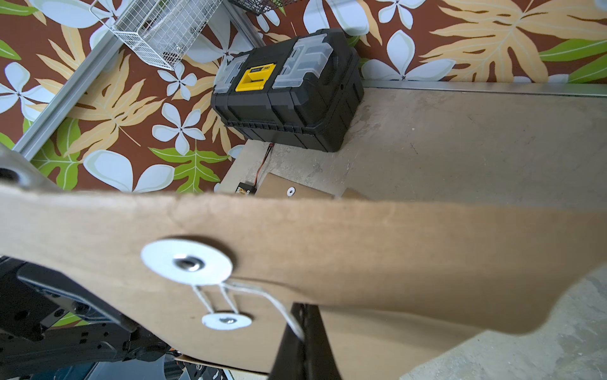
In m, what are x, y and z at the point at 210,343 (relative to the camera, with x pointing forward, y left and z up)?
(0.155, 0.067, -0.104)

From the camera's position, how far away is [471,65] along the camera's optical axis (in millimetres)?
426

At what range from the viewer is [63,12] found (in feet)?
1.44

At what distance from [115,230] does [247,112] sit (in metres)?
0.54

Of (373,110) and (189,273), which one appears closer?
(189,273)

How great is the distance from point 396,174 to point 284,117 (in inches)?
10.44

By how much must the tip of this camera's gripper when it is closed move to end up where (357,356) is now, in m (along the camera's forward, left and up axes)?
(0.029, -0.032, -0.040)

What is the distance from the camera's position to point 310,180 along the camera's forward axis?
1.774 ft

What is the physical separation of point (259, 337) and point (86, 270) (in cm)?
9.1

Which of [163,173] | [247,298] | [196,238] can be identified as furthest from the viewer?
[163,173]

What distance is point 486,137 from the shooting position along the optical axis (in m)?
0.37

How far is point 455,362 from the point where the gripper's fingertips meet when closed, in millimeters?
323

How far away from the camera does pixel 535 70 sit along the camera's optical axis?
0.37 m

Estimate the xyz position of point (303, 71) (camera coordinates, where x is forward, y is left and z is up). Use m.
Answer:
(0.419, -0.004, 0.216)

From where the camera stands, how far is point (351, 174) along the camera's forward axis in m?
0.49

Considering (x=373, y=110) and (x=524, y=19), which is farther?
(x=373, y=110)

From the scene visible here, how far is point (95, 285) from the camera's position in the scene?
97mm

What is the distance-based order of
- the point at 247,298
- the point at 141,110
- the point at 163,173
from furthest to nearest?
the point at 163,173 → the point at 141,110 → the point at 247,298

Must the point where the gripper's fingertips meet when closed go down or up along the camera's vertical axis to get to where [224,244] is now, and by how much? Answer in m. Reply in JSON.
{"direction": "up", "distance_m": 0.035}

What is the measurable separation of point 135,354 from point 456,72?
84.6 cm

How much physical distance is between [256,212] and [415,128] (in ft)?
1.59

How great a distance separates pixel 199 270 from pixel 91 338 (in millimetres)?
531

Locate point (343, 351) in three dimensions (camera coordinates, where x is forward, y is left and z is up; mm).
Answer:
(121, -23, -86)

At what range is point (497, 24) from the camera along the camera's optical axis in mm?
350

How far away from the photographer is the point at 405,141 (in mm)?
451

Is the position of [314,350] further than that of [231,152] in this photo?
No

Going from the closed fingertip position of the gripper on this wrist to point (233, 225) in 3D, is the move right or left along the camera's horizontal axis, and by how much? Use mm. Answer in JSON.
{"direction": "left", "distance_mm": 20}
